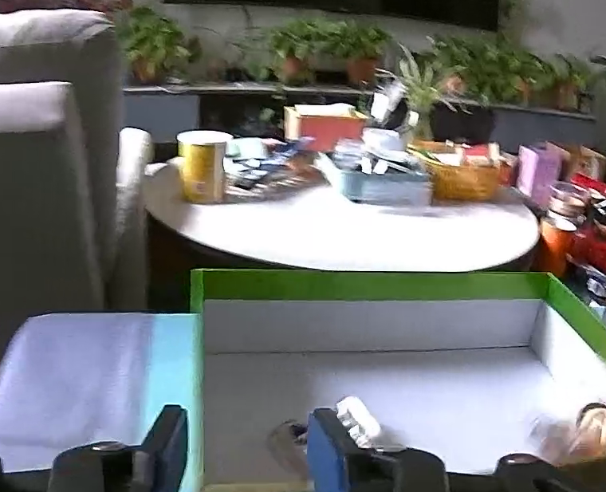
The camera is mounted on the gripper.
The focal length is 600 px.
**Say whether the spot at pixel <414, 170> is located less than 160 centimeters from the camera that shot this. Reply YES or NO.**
YES

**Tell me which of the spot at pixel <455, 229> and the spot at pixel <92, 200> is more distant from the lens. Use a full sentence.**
Given the spot at pixel <455, 229> and the spot at pixel <92, 200>, the farther one from the lens is the spot at pixel <455, 229>.

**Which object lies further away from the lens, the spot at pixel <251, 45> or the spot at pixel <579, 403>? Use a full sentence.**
In terms of distance to the camera, between the spot at pixel <251, 45> and the spot at pixel <579, 403> the larger belongs to the spot at pixel <251, 45>.

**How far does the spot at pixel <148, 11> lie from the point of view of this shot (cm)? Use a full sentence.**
From the viewpoint of this photo, the spot at pixel <148, 11> is 225.6 centimeters away.

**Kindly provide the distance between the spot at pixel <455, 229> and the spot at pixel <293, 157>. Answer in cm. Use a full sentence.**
Going straight from the spot at pixel <455, 229> to the spot at pixel <293, 157> covers 36.9 centimeters.

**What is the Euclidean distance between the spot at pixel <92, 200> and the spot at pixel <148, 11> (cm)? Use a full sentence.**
Going straight from the spot at pixel <92, 200> to the spot at pixel <148, 11> covers 188.9 centimeters.

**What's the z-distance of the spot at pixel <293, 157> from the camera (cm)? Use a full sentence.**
The scene depth at the spot at pixel <293, 157> is 118.5 centimeters.

